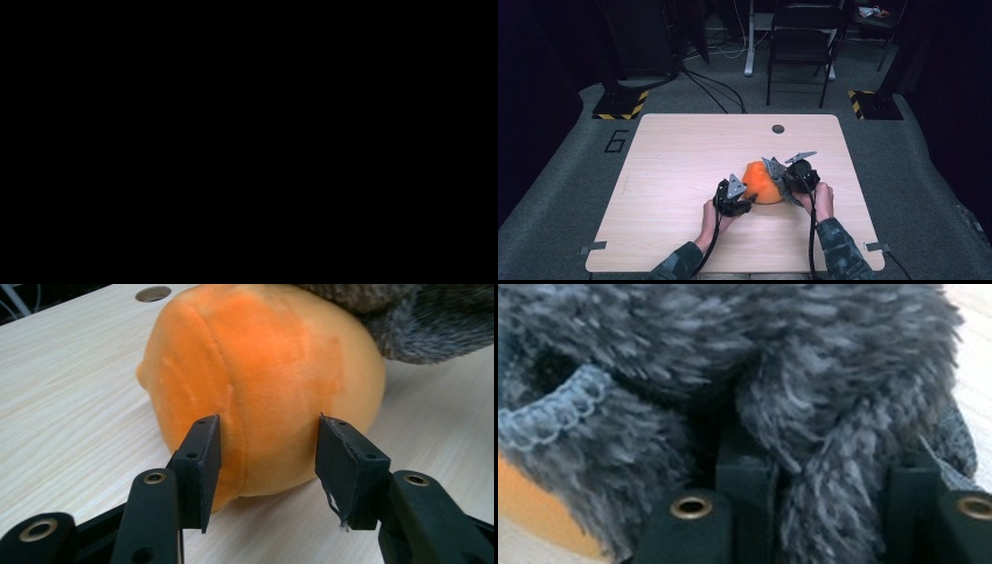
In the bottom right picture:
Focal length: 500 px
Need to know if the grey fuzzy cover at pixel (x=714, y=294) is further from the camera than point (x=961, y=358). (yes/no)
no
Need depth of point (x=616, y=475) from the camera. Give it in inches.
3.2 inches
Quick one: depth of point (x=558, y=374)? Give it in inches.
3.3 inches
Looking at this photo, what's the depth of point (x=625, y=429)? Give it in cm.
7.9 centimeters
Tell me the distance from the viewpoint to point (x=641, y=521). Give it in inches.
3.3 inches
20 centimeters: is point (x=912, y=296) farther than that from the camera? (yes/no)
no
